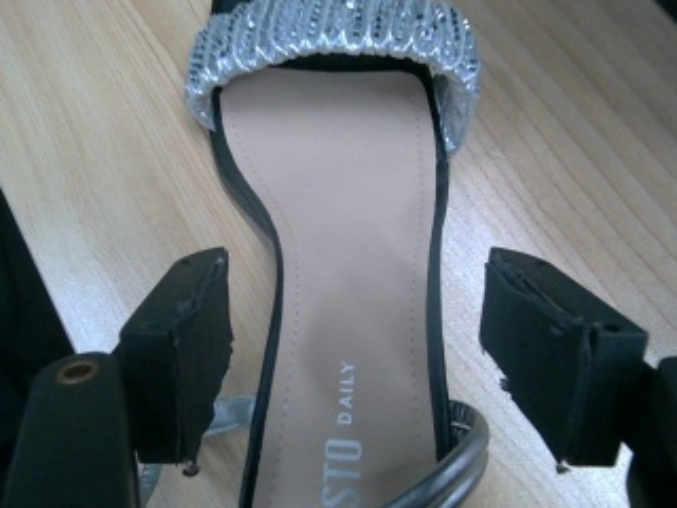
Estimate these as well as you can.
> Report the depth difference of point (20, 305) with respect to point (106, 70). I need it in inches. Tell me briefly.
1.2 inches farther.
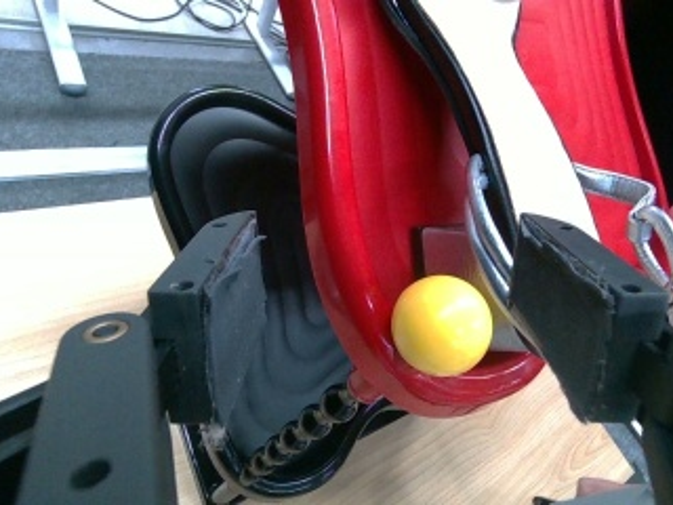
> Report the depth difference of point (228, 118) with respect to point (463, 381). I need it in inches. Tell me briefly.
7.0 inches farther.
